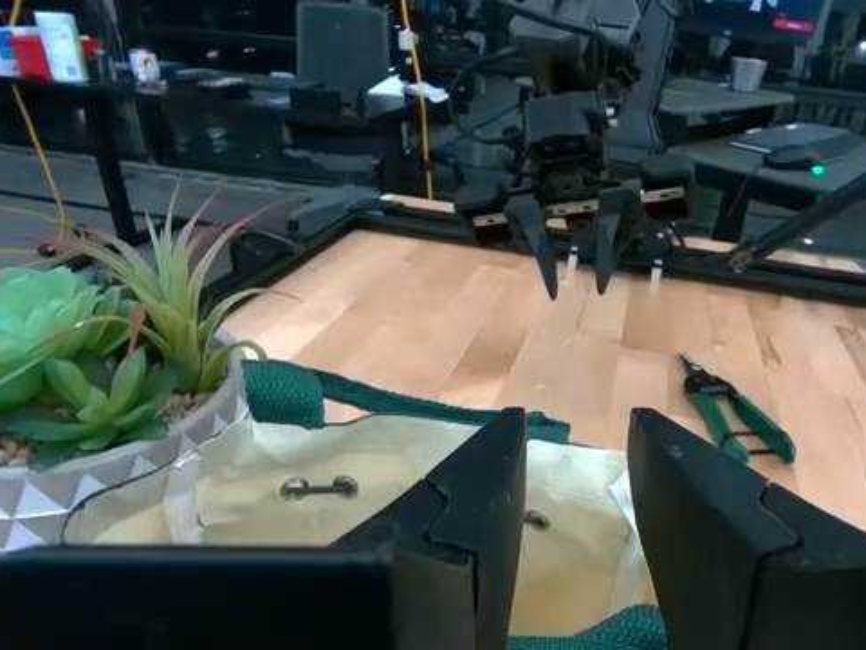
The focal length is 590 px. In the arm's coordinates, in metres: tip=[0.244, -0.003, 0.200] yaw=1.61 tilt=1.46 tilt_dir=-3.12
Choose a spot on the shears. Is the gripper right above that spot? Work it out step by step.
Shears: pixel (731, 407)
Spot straight below the gripper: below the picture
Error right in the picture ≈ 0.193 m
Error up in the picture ≈ 0.330 m
Picture right, in the arm's axes = (cos(yaw), sin(yaw)) = (cos(1.61), sin(1.61)) = (-0.039, 0.999)
Picture up, in the arm's axes = (-sin(yaw), cos(yaw)) = (-0.999, -0.039)
Move = error right × picture right + error up × picture up = 0.193 × (-0.039, 0.999) + 0.330 × (-0.999, -0.039) = (-0.337, 0.180) m
Goal = tip + move = (0.244, -0.003) + (-0.337, 0.180) = (-0.093, 0.177) m
Length of the move = √((-0.337)² + 0.180²) = 0.382 m
Lined up (within 0.02 m)? 0.382 ≥ 0.02, so no
